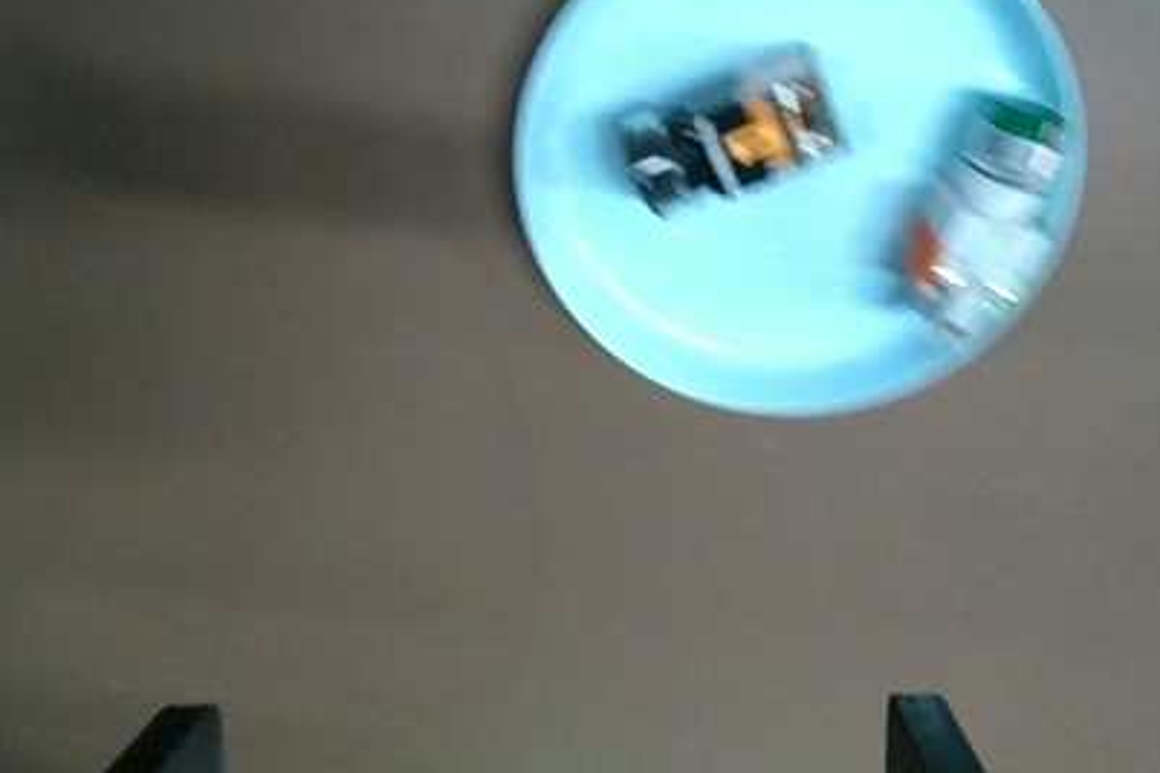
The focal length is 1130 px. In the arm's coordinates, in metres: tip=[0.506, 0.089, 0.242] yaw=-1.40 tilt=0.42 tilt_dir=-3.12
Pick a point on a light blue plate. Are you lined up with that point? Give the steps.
Light blue plate: at (756, 302)
Spot straight below the gripper: (643, 159)
Gap right in the picture ≈ 0.039 m
Gap up in the picture ≈ -0.068 m
Picture right, in the arm's axes = (cos(yaw), sin(yaw)) = (cos(-1.40), sin(-1.40)) = (0.170, -0.985)
Picture up, in the arm's axes = (-sin(yaw), cos(yaw)) = (0.985, 0.170)
Move = gap right · picture right + gap up · picture up = 0.039 · (0.170, -0.985) + (-0.068) · (0.985, 0.170) = (-0.060, -0.050) m
Goal = tip + move = (0.506, 0.089) + (-0.060, -0.050) = (0.446, 0.039) m
Distance to move = √((-0.060)² + (-0.050)²) = 0.078 m
Lined up (within 0.02 m)? 0.078 ≥ 0.02, so no
